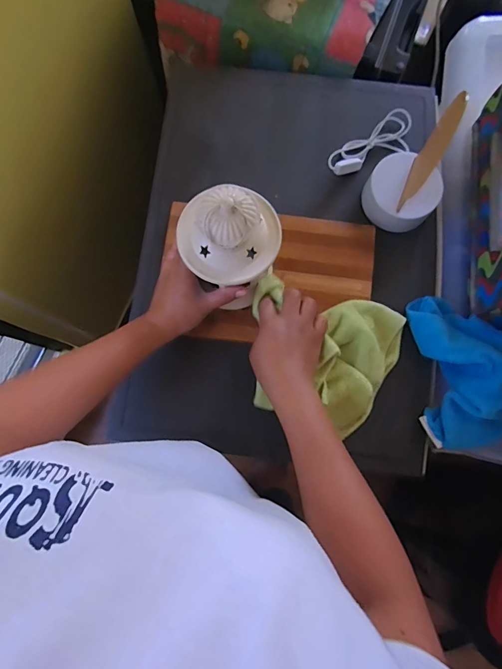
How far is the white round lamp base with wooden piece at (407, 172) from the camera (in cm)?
50.8
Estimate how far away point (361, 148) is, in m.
0.550
